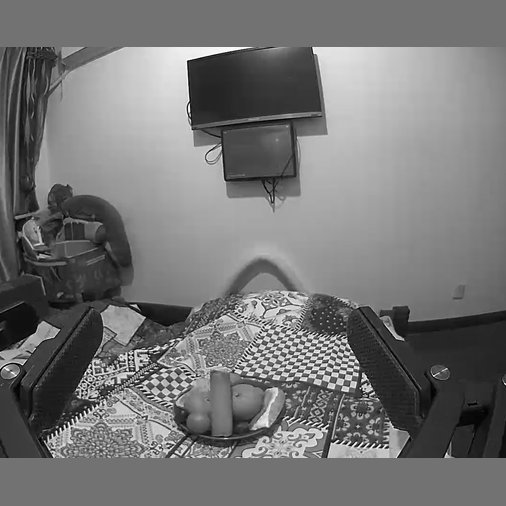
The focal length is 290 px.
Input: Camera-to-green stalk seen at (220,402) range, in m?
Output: ~0.409 m
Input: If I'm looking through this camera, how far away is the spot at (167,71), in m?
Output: ~1.500 m
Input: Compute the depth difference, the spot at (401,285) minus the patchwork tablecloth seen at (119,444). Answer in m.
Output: ~1.201 m
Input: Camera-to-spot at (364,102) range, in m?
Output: ~1.340 m
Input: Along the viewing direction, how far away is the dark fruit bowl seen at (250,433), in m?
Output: ~0.387 m
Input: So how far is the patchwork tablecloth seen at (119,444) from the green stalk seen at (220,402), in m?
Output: ~0.182 m
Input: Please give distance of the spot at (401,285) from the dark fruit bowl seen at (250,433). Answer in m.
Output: ~1.458 m
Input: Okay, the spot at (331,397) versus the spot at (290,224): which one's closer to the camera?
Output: the spot at (331,397)
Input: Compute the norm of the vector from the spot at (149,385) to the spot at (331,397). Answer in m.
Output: ~0.343 m
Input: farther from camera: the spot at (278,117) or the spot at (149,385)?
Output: the spot at (278,117)
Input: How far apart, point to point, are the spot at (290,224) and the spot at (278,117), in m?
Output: ~0.582 m
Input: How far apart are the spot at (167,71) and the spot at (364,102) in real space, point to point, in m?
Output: ~1.184 m
